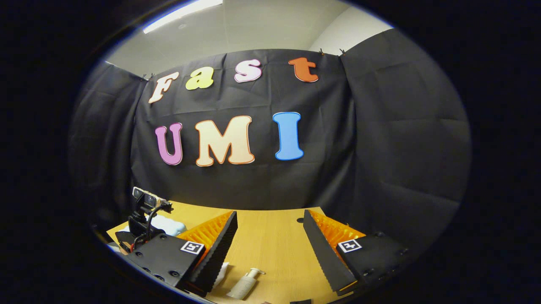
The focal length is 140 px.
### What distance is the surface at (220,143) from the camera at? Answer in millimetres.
768 mm

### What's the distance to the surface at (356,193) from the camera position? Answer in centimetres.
77.1 cm

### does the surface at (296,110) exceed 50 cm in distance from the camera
Yes

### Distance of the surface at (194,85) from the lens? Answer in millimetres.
774 mm

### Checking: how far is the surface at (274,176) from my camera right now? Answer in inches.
31.5 in

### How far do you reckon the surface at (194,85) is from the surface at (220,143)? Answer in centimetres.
58.1 cm

